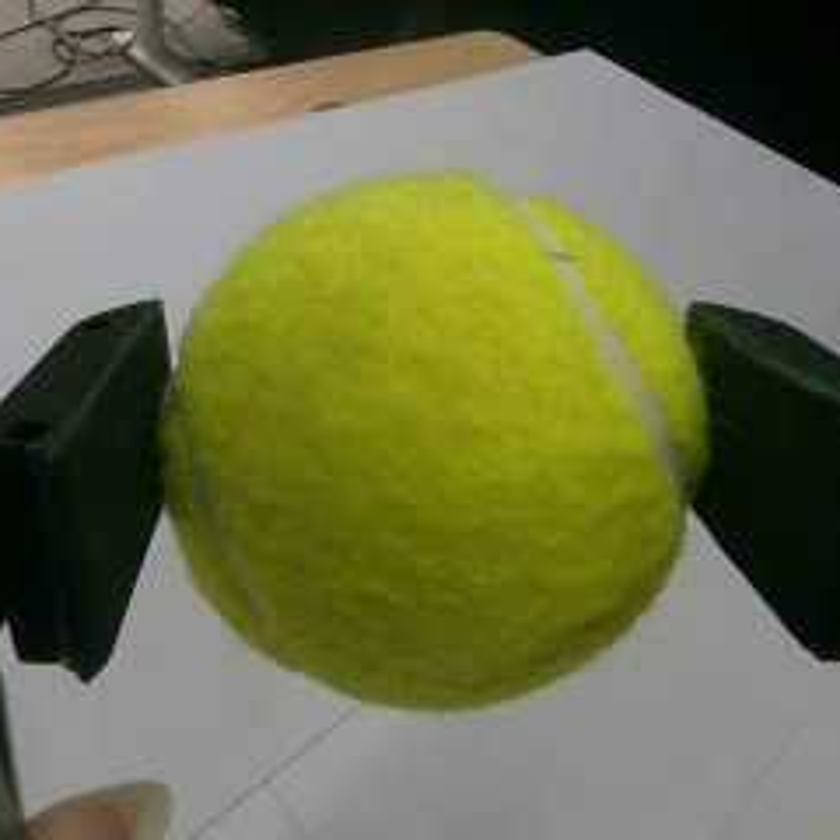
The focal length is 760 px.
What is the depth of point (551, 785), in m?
0.216
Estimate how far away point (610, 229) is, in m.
0.436
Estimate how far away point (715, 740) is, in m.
0.234
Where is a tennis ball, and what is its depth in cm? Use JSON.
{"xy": [432, 404], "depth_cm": 7.7}
